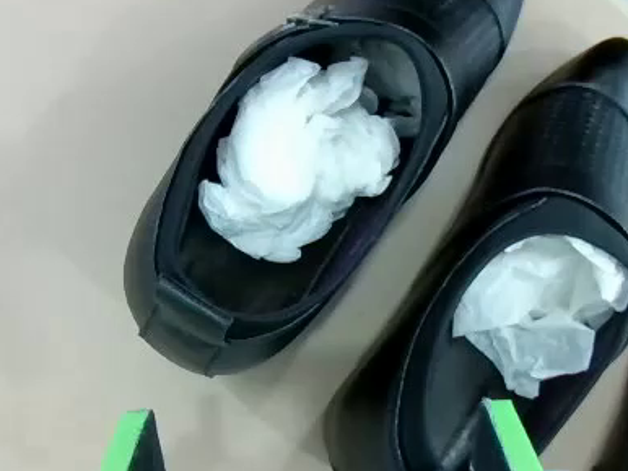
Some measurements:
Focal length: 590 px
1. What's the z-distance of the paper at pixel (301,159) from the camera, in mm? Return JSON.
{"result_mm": 197}
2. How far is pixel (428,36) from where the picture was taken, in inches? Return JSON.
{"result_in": 8.8}
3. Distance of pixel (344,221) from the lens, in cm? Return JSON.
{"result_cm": 20.9}
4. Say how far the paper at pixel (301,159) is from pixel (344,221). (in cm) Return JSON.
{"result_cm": 2.8}
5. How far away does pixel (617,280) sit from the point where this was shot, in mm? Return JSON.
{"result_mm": 188}
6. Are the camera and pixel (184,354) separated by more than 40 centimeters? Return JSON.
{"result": false}
